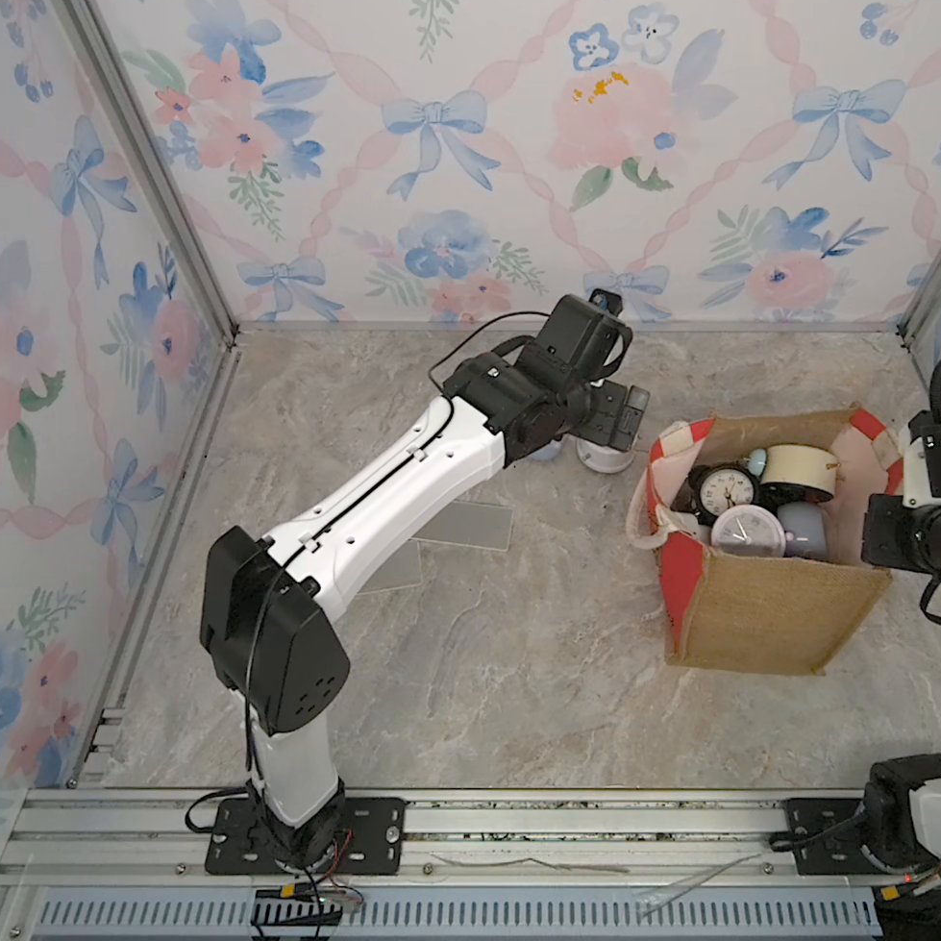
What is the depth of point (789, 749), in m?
0.819
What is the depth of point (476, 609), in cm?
92.3
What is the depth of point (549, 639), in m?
0.896
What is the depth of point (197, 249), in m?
1.123
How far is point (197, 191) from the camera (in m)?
1.060
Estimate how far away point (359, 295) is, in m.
1.226
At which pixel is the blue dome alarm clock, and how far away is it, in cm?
(807, 524), 86.2 cm
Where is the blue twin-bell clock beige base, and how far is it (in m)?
(790, 464), 0.858 m
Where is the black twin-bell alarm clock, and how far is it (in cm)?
(713, 489), 92.5 cm
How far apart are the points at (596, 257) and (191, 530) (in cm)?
73.1
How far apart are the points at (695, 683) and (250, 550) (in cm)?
60.3
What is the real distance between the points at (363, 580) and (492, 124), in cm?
71.1
